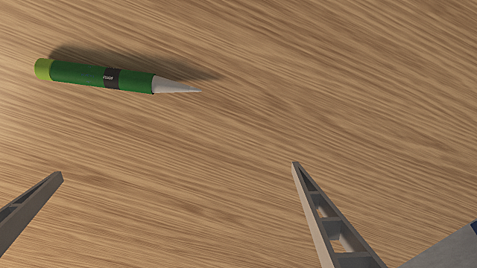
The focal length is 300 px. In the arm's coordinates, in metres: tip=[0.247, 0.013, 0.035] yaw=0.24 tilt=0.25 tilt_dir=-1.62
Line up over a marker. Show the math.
Marker: at (106, 77)
Where the gripper would land: (206, 69)
Offset right in the picture ≈ -0.069 m
Offset up in the picture ≈ 0.000 m
Picture right, in the arm's axes = (cos(yaw), sin(yaw)) = (cos(0.24), sin(0.24)) = (0.971, 0.238)
Picture up, in the arm's axes = (-sin(yaw), cos(yaw)) = (-0.238, 0.971)
Move = offset right * picture right + offset up * picture up = -0.069 * (0.971, 0.238) + 0.000 * (-0.238, 0.971) = (-0.067, -0.016) m
New position = tip + move = (0.247, 0.013) + (-0.067, -0.016) = (0.180, -0.003) m
Distance to move = sqrt((-0.067)^2 + (-0.016)^2) = 0.069 m
Lined up already (within 0.02 m)? 0.069 >= 0.02, so no
